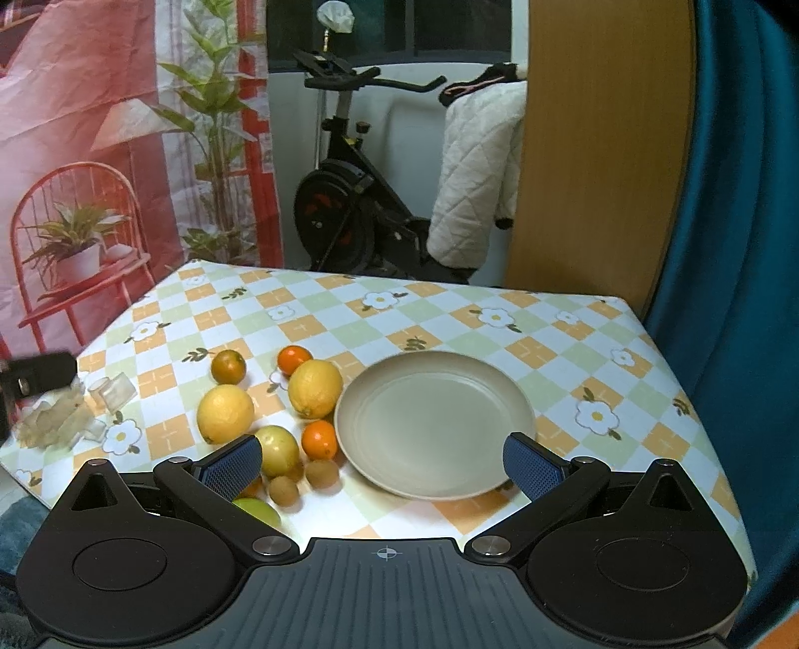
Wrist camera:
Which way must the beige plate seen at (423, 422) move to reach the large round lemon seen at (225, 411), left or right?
left
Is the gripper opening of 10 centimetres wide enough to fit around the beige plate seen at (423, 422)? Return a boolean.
false
